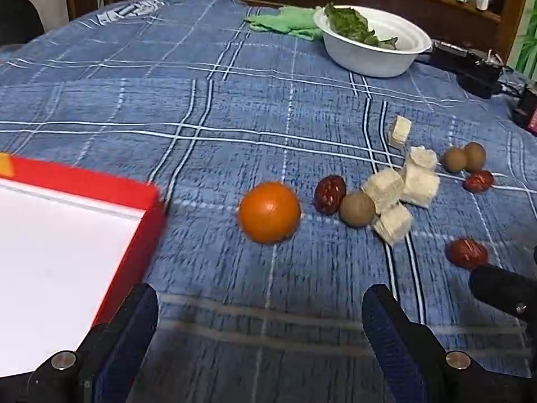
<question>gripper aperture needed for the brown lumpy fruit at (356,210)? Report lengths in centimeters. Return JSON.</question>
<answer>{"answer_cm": 2.2}</answer>
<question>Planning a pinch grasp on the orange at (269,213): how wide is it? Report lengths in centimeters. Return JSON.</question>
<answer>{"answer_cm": 3.4}</answer>
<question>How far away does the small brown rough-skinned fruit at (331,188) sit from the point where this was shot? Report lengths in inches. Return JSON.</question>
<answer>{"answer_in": 8.3}</answer>
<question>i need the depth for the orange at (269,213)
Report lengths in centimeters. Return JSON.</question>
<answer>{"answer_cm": 17.8}</answer>
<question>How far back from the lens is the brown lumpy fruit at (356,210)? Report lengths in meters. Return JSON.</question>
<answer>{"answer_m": 0.197}</answer>
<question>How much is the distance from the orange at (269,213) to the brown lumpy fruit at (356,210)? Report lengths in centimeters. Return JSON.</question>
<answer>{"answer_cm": 5.6}</answer>
